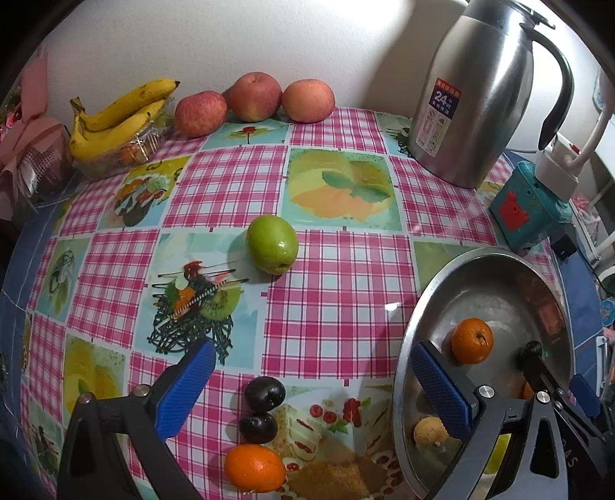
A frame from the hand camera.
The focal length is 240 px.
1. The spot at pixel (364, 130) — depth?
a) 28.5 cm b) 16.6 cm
a)
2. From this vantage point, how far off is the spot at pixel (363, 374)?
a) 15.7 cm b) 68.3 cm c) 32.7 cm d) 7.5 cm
a)
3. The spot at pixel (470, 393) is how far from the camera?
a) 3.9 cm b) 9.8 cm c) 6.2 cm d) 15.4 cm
c)
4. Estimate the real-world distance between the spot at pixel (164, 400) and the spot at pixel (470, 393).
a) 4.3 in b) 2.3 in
a)
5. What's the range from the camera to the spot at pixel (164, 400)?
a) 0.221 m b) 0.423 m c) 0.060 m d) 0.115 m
c)
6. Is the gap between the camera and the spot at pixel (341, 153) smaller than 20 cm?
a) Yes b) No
b)
